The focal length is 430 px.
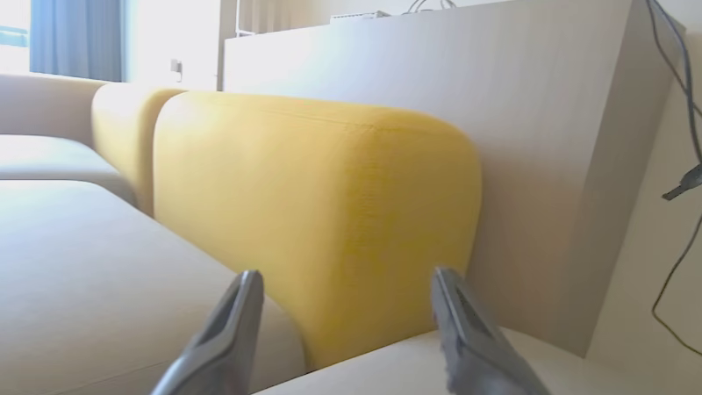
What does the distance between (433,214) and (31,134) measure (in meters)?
1.994

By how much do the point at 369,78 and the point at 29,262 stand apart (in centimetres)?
76.4

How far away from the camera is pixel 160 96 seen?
1.401 meters

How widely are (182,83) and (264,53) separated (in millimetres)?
674

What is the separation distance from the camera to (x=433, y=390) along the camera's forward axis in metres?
0.460

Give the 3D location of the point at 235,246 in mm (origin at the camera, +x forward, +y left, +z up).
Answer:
(903, 244, -102)

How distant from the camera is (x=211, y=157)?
3.290 ft

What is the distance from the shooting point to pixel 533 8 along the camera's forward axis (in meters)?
0.704

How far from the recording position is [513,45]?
734 millimetres

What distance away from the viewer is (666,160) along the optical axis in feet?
2.482

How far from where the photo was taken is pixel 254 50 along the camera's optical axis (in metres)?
1.425

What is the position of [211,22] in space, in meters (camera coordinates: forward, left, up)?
(1.637, 0.531, 0.664)

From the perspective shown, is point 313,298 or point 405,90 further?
point 405,90

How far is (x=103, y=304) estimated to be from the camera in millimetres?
595

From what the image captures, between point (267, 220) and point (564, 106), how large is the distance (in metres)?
0.537

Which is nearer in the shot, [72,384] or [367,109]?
[72,384]

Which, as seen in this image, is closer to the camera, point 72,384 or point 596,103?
point 72,384
